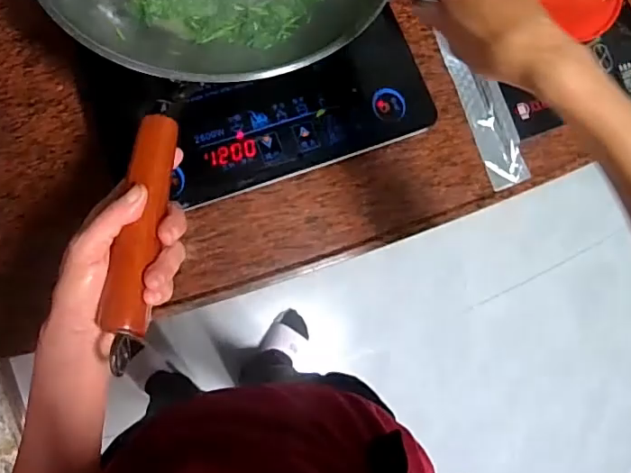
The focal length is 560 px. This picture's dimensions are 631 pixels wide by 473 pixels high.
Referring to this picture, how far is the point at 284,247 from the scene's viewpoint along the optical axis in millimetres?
543

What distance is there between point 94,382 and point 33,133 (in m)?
0.282

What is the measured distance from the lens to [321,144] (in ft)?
1.696

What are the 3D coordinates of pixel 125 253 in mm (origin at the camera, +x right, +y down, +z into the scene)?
(-119, 13, 335)

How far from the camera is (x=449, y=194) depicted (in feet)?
1.951

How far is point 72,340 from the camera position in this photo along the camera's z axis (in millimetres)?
331

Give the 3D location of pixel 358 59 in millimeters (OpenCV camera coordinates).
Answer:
(44, -174, 531)

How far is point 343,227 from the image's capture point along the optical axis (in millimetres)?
560

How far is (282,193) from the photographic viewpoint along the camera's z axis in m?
0.550

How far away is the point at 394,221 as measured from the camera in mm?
573

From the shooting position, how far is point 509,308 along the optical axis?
1519 mm

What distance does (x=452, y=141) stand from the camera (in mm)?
601

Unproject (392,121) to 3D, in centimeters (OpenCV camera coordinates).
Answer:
(7.7, -11.3, 54.0)
